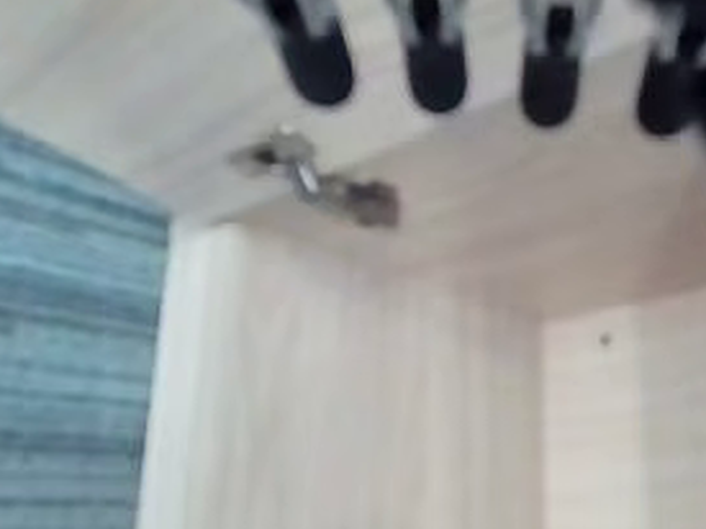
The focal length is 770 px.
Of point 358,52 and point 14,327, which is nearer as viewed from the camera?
point 358,52

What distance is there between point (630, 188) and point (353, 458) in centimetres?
28.0

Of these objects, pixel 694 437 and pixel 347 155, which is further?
pixel 694 437

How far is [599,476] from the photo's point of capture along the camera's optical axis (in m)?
0.652

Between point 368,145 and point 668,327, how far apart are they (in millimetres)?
353

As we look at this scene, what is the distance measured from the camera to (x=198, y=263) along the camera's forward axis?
1.828ft

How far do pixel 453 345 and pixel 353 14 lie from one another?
0.374 m

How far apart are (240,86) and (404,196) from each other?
0.396 ft

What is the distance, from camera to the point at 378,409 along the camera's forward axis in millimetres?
592

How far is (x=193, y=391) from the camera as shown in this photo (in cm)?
52.6

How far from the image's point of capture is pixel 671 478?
23.62 inches

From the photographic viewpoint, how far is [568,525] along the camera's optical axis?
665mm

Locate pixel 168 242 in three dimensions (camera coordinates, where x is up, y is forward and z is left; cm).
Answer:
(1.6, 59.5, 12.6)

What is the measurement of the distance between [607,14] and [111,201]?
384 mm

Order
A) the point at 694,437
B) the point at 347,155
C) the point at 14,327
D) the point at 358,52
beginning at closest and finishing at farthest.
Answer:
the point at 358,52, the point at 347,155, the point at 14,327, the point at 694,437

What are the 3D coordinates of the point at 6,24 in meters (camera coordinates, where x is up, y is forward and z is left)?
(0.108, 0.401, 0.151)

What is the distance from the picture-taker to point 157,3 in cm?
36.1

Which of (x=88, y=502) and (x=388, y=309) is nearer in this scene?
(x=88, y=502)

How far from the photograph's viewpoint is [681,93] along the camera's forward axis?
100 mm

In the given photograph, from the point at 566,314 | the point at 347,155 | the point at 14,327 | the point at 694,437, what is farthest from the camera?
the point at 566,314

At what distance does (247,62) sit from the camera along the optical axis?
0.383m

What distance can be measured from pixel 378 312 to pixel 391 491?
13.6cm

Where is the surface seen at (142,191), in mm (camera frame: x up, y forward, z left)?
(45, 527, 126)
